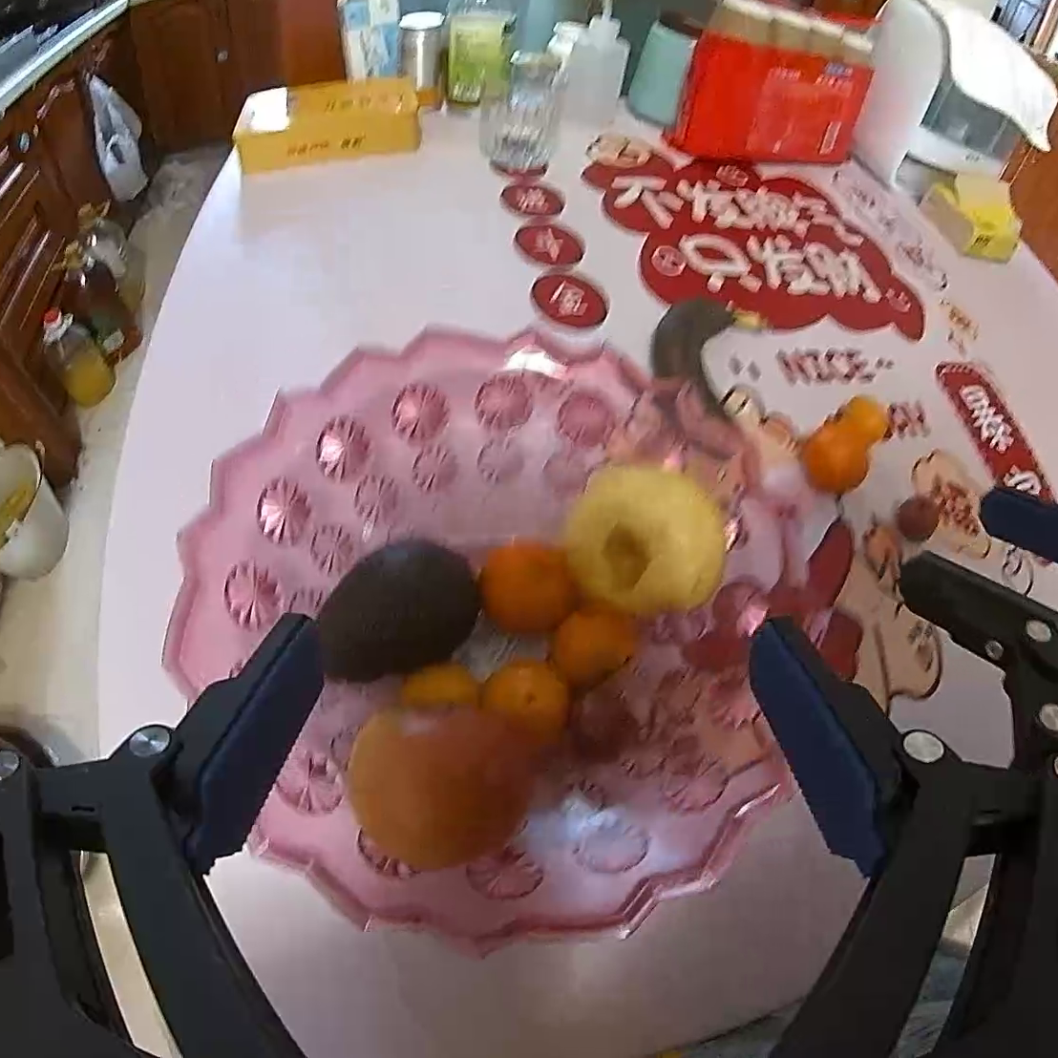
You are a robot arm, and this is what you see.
If a banner gradually covered the image from the top down, which of the yellow pear or the red apple would be hidden first? the yellow pear
Dragging the mouse pointer from the yellow pear to the dark avocado in this image, which way would it move, left or right? left
If the camera image is displayed rotated a half-turn, which side, left or right, would the dark avocado be on relative to the yellow pear? right
Were the photo printed and hung upside down on a wall, which of the yellow pear or the red apple would be seen nearer the floor? the yellow pear
